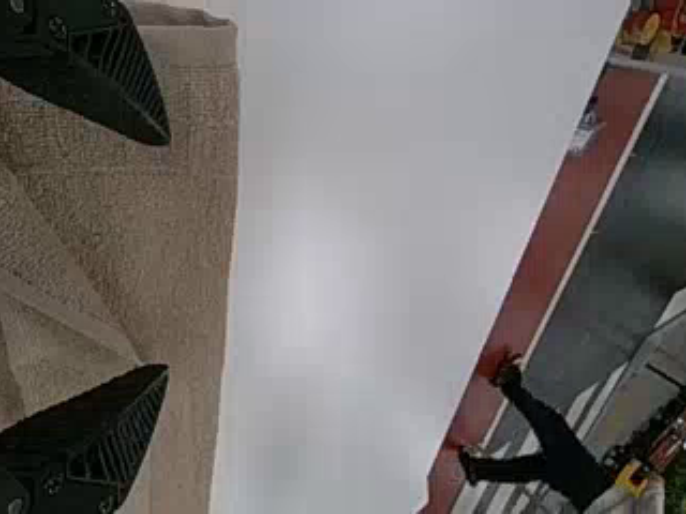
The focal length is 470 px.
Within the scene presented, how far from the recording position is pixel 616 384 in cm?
563.6

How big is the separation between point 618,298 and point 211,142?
4.489 m

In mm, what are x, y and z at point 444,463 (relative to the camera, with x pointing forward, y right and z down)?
(3344, 737, 1498)

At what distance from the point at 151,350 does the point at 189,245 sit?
0.233 ft

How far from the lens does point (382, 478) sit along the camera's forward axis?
0.614 meters

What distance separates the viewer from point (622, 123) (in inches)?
97.03

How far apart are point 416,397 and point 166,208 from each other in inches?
16.34

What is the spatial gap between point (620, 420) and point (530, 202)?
776.0 centimetres

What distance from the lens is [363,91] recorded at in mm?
292

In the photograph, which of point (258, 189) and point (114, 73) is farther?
point (258, 189)

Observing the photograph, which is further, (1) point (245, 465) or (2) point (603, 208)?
(2) point (603, 208)

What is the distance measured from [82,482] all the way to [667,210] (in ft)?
14.671

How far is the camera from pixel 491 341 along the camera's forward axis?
111.60 inches

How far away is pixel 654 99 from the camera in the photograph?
2538 millimetres

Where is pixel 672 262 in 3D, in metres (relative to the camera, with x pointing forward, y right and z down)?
(4.596, 3.320, 0.053)

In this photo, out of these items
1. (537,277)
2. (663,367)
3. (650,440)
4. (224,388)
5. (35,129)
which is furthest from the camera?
(650,440)

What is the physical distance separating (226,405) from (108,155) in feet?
0.716

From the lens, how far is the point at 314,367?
0.401 meters

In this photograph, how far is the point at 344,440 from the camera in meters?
0.496

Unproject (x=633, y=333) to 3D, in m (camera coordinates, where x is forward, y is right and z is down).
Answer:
(4.943, 3.142, 0.823)

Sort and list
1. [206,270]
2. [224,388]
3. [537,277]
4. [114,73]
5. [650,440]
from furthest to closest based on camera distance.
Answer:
[650,440] > [537,277] > [224,388] > [206,270] > [114,73]

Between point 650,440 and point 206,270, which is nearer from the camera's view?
point 206,270

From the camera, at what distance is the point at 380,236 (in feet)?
1.214
